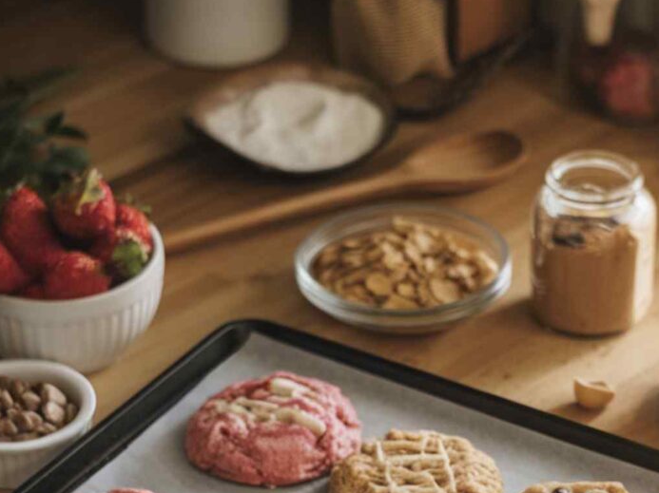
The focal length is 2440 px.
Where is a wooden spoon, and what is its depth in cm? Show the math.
Location: (403, 180)
Edge pixels: (164, 244), (523, 144)
Size in the image = sqrt((523 - 164)^2 + (244 - 144)^2) = 373 px
Physical size ≈ 23.5 cm
Distance from the camera = focal length * physical size / size in the image = 2440 * 23.5 / 373 = 153.7 cm
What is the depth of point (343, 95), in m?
1.60
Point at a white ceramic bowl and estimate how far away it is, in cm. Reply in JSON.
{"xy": [68, 318], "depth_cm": 135.7}
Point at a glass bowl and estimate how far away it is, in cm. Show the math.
Location: (393, 314)
Edge pixels: (295, 270), (510, 267)
Size in the image = sqrt((510 - 295)^2 + (270 - 267)^2) = 215 px
Physical size ≈ 12.7 cm
Distance from the camera = focal length * physical size / size in the image = 2440 * 12.7 / 215 = 144.1 cm
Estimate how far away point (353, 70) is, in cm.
166.1
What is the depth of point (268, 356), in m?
1.40
